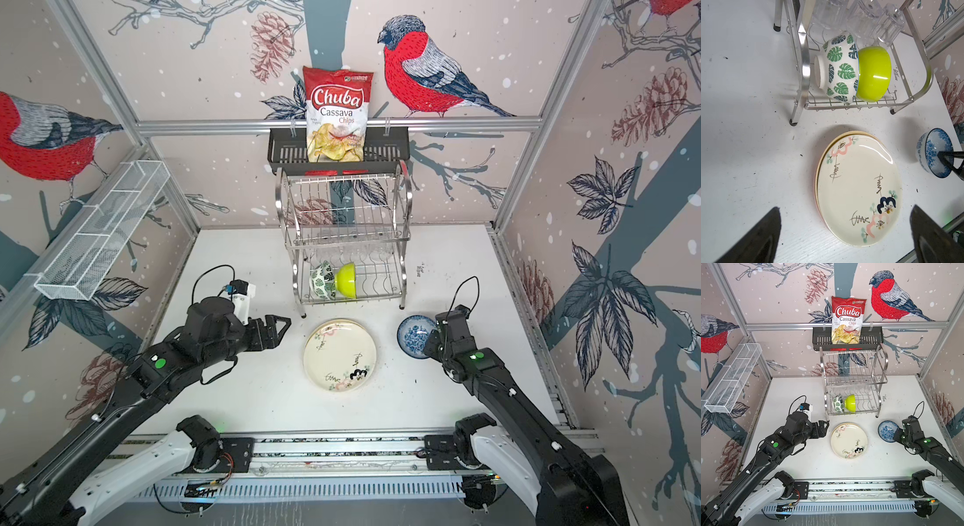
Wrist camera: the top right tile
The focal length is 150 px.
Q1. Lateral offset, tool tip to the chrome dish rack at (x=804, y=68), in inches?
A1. left by 2.0

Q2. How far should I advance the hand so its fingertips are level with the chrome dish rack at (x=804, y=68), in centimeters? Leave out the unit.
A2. 14.7

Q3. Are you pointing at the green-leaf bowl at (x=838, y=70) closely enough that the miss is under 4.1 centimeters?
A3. No.

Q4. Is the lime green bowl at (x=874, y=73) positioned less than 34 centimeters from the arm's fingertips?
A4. Yes.

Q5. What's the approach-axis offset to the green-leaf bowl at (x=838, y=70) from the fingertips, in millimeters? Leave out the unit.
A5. 189

